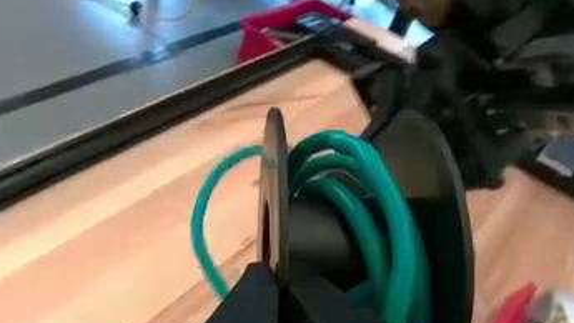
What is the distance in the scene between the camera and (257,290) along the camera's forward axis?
8.7 cm

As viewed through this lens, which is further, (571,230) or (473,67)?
(571,230)

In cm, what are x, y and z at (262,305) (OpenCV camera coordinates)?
(-0.4, 2.2, 8.1)

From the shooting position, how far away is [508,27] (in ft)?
0.806

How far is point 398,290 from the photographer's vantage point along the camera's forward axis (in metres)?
0.115

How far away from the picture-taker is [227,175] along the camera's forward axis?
47.8cm

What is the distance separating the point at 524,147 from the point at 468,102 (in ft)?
0.116

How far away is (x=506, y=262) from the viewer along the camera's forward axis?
49.2 centimetres

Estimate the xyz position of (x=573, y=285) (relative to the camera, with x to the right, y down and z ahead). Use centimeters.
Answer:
(24.6, 10.9, 49.3)

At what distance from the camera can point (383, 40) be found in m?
0.779

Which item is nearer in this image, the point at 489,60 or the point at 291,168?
the point at 291,168

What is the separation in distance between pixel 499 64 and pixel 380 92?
6.3 cm

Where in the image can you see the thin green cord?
(401,235)

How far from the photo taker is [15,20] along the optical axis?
228.0cm

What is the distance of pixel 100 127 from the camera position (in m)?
0.452

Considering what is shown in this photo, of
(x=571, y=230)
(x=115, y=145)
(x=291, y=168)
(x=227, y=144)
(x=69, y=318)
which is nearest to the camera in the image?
(x=291, y=168)

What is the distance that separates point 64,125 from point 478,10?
5.839 feet

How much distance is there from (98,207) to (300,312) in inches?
13.93
